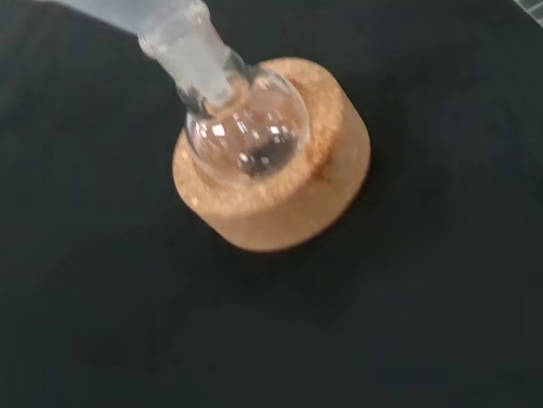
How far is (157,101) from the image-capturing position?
38.8cm

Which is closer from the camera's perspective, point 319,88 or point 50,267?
point 319,88

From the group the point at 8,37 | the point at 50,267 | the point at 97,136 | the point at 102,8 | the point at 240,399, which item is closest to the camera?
the point at 102,8

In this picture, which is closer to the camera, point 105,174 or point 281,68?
point 281,68

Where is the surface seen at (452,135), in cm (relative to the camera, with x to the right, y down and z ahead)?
(7.1, -2.7, 28.2)

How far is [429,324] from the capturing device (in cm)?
24.5

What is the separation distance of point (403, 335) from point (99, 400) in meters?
0.130

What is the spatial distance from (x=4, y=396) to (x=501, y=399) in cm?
21.6

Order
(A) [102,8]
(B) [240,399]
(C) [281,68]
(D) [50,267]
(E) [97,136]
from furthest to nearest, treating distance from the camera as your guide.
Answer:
1. (E) [97,136]
2. (D) [50,267]
3. (C) [281,68]
4. (B) [240,399]
5. (A) [102,8]

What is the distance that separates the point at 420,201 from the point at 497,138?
0.123ft

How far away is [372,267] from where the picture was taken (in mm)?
267

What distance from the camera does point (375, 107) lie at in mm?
309

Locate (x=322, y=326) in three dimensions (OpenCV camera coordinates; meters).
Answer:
(0.019, 0.045, 0.264)

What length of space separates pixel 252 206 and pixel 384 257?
53 millimetres

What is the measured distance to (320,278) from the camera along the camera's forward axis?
276 millimetres

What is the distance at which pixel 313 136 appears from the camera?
27.4 cm

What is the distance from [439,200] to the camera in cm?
26.8

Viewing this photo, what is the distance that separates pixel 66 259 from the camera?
354 millimetres

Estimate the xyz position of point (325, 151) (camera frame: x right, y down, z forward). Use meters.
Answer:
(0.020, -0.020, 0.269)

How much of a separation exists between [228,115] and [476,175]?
95 millimetres

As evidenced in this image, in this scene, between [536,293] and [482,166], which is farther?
[482,166]

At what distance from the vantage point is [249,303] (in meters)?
0.286

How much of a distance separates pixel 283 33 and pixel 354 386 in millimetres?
193
